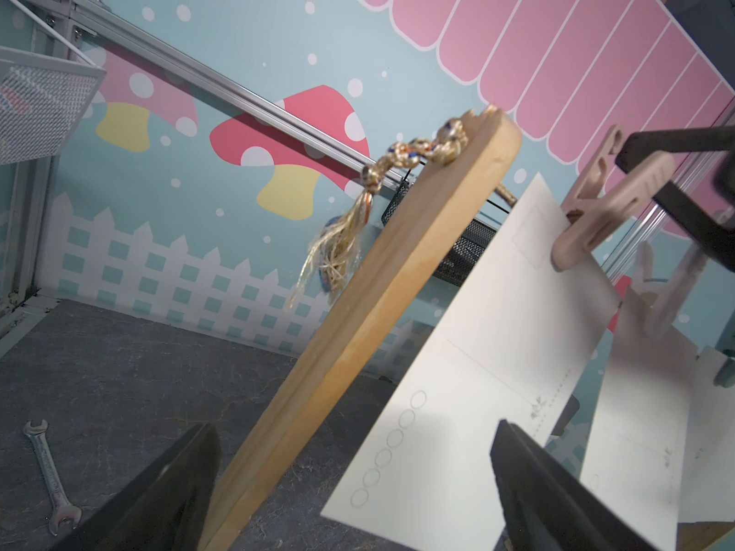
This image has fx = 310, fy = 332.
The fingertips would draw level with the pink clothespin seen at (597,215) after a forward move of 0.067 m.
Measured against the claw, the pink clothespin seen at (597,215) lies right.
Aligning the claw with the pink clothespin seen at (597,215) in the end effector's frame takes 0.107 m right and 0.047 m up.
